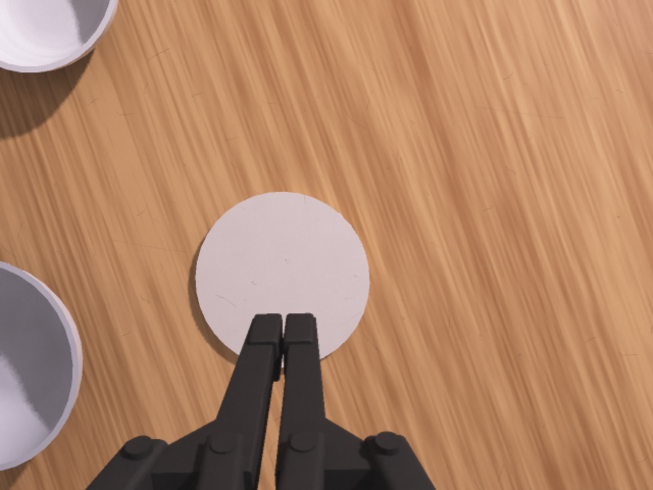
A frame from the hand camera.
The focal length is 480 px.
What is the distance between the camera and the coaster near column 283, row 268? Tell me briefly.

That's 24.6 cm.

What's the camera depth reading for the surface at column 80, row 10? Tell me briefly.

Close to 25.1 cm.

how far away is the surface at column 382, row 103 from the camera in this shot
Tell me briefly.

The depth is 24.3 cm.

